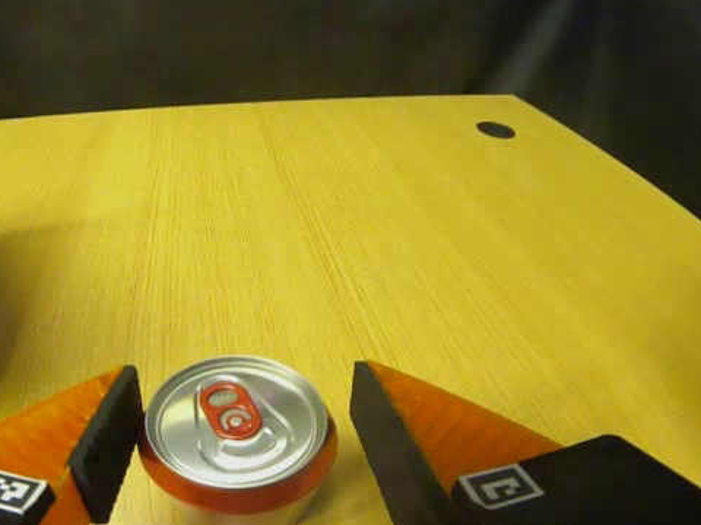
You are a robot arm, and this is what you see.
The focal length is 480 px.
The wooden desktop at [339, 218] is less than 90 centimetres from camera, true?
Yes.

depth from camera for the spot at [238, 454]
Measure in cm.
12.0 centimetres.

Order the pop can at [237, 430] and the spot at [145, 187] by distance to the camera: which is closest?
The pop can at [237, 430].

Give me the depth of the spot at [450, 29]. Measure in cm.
61.5 centimetres.

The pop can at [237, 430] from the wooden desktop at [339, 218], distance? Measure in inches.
12.1 inches.

